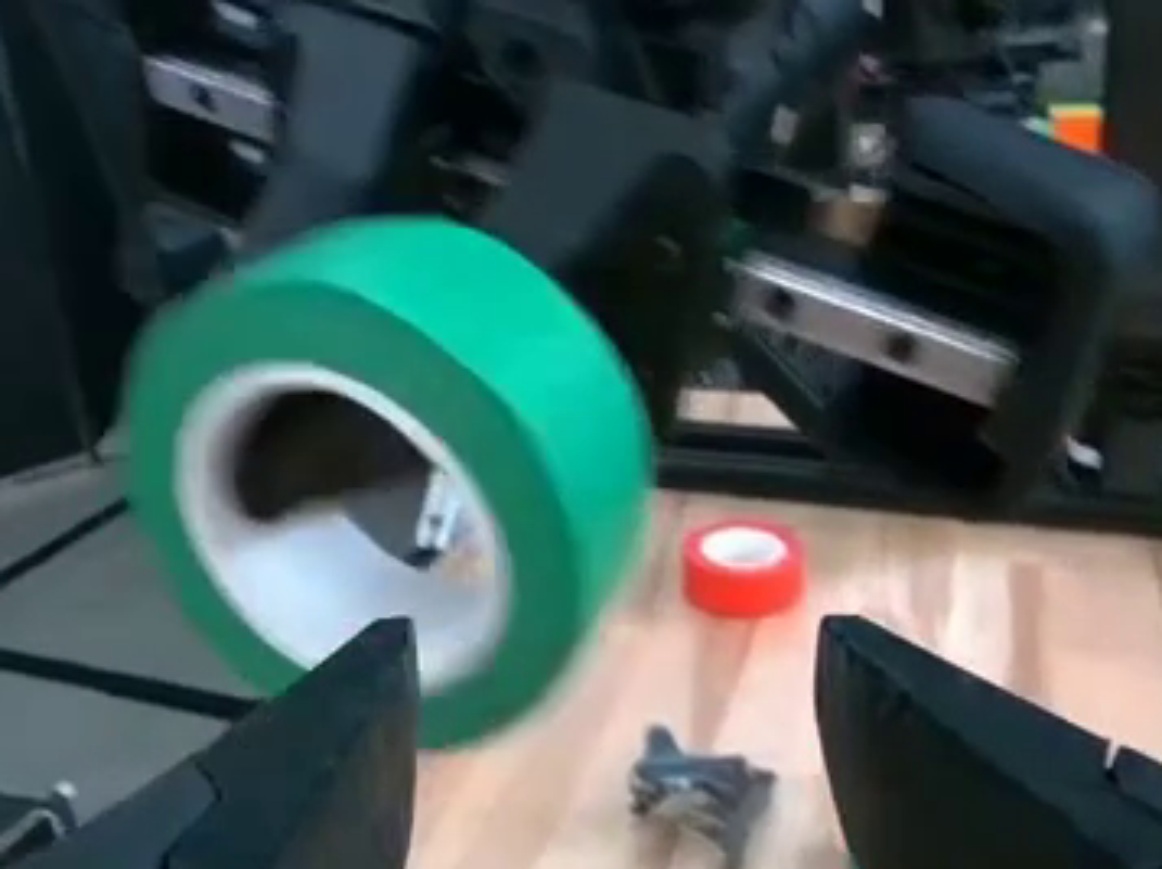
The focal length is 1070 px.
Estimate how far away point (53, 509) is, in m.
2.797
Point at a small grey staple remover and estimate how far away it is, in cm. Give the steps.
Pixel: (701, 792)
Edges: (632, 773), (757, 828)
Size in pixels = √((757 − 632)² + (828 − 773)²) = 137 px
Physical size ≈ 4.9 cm
Distance from the camera = focal length × physical size / size in pixels = 1070 × 4.9 / 137 = 38.3 cm
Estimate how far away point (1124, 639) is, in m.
0.491
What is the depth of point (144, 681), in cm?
202.9
